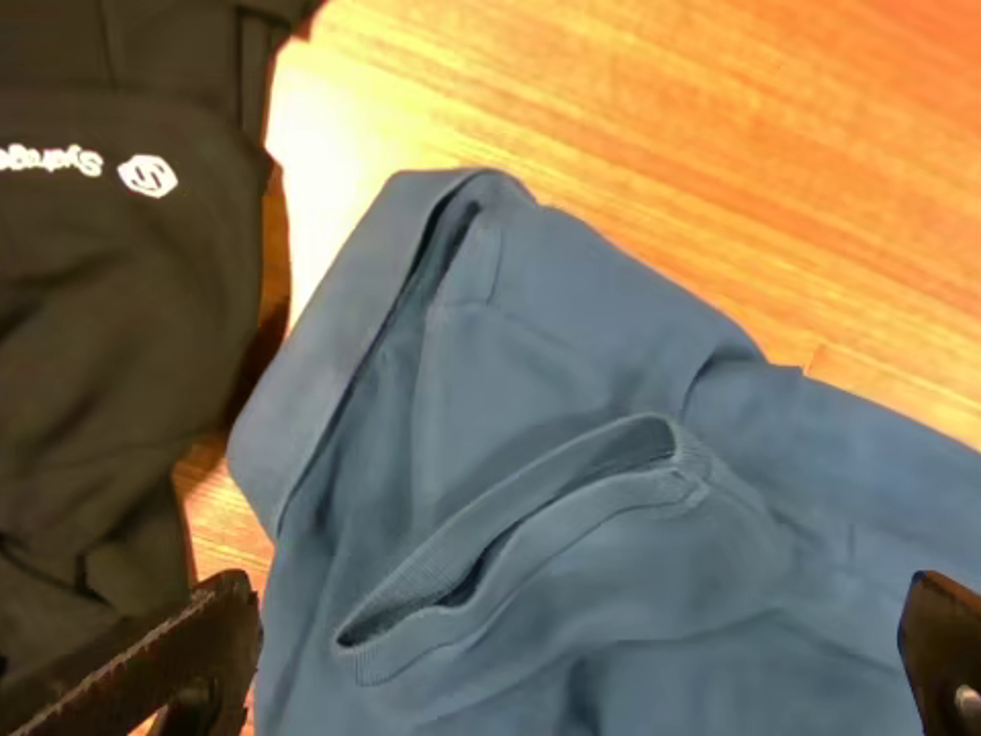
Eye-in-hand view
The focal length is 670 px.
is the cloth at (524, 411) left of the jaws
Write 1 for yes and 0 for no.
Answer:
1
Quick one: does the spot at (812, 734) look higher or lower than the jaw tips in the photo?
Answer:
lower
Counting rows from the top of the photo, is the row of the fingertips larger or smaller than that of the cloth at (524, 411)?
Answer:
larger
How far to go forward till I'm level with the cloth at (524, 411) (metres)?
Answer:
0.184
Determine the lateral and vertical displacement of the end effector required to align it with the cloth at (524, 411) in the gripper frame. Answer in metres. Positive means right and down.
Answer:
-0.027, 0.073
